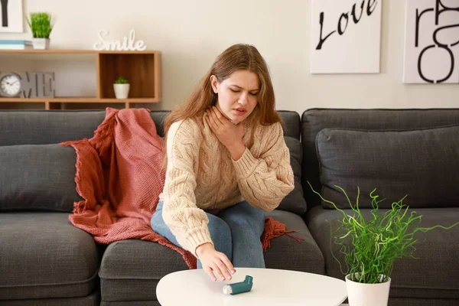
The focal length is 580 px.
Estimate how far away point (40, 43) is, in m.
3.160
